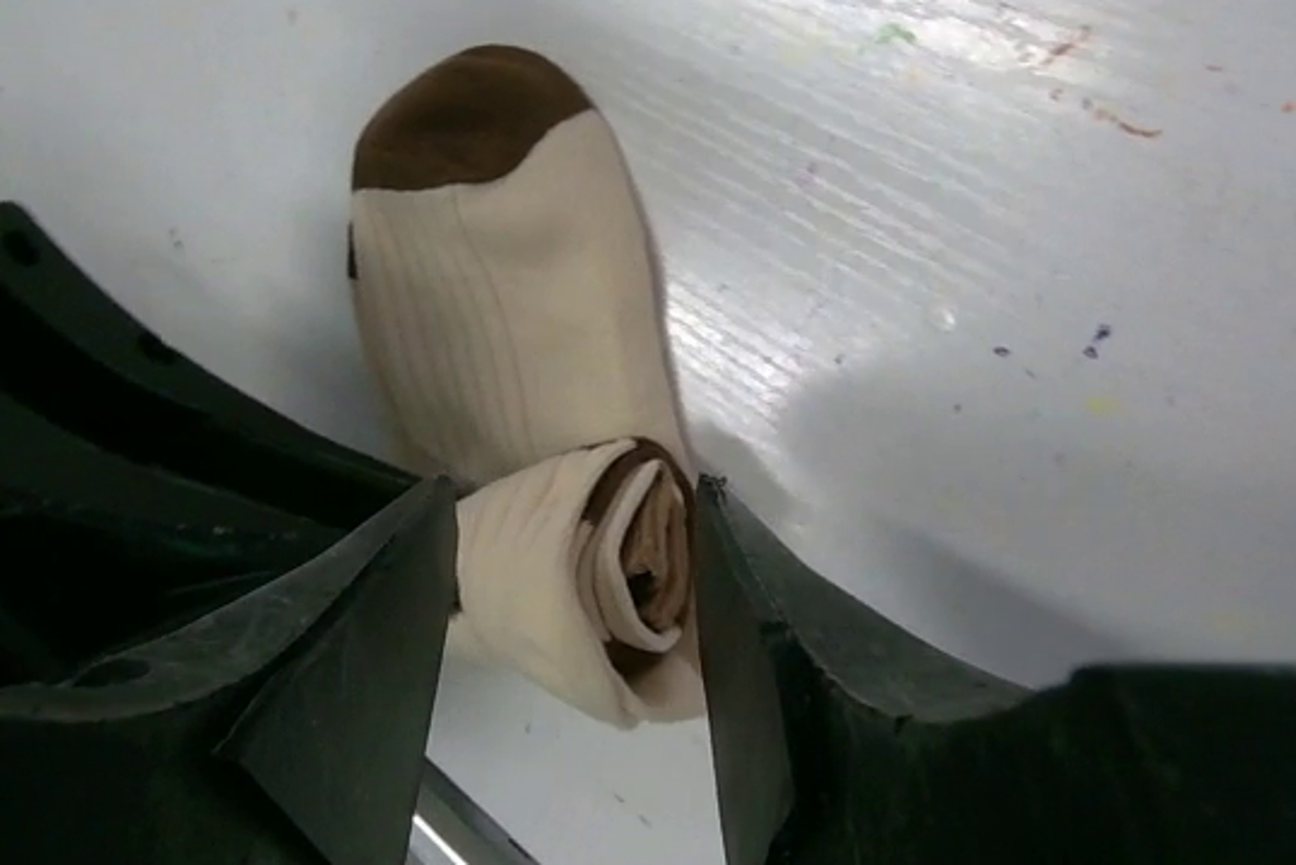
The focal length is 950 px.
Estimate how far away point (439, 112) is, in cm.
22.3
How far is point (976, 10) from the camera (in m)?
0.172
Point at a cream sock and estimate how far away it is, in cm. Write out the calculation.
Location: (502, 278)
Opposite edges: (459, 56), (586, 712)
Apparent span = √((586 − 459)² + (712 − 56)²) = 668 px
Physical span ≈ 15.0 cm
Distance from the camera = focal length × physical span / apparent span = 950 × 15.0 / 668 = 21.3 cm
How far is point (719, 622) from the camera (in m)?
0.115
